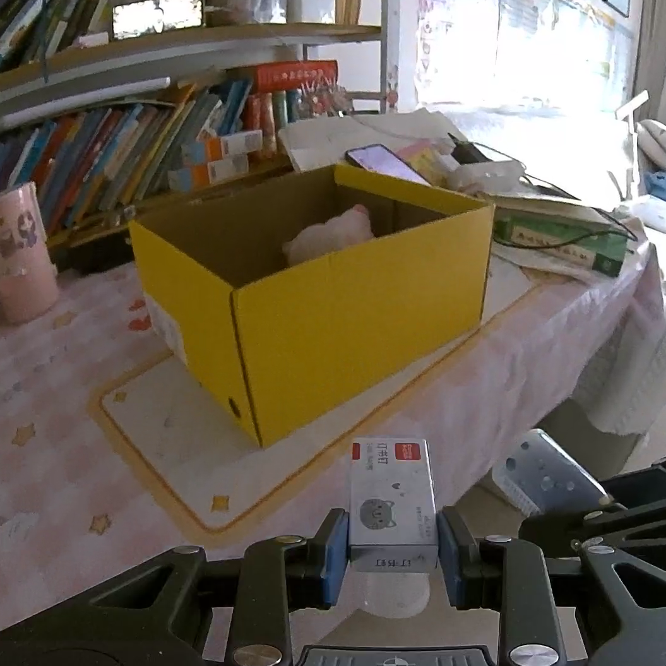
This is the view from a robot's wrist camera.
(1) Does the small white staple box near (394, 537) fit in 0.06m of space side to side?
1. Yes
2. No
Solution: 1.
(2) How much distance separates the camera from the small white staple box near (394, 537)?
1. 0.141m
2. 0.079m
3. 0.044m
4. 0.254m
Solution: 1.
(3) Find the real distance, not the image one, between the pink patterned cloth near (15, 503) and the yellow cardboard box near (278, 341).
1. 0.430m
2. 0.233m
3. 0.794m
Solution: 2.
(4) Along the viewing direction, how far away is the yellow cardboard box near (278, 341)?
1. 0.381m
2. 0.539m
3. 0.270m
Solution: 3.
